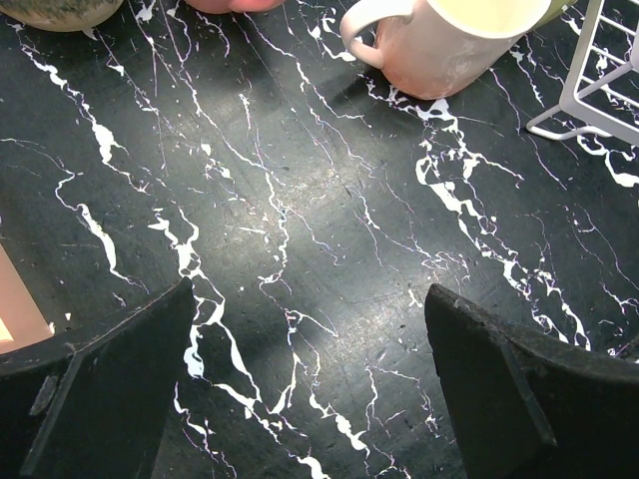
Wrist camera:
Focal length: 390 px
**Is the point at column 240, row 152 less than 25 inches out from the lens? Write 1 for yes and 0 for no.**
1

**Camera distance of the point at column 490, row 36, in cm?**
around 21.8 centimetres

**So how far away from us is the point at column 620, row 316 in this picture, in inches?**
around 12.2 inches

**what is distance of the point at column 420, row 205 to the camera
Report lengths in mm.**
around 295 millimetres

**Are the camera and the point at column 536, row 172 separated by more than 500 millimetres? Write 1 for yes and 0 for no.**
0

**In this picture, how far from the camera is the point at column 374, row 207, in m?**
around 0.290 metres

